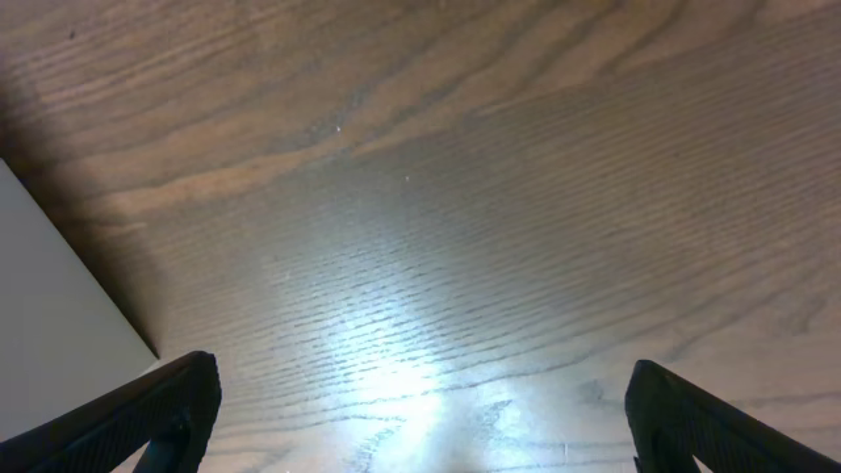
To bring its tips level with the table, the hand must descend one hundred sixty-five millimetres.
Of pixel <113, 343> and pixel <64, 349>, pixel <113, 343> is lower.
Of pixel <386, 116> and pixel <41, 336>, pixel <386, 116> is lower.
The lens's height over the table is two hundred forty-seven millimetres.
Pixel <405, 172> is zero millimetres above the table.
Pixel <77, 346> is forty-two millimetres above the table.
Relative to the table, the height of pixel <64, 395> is sixty-five millimetres.
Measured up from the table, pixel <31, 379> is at seventy-two millimetres.
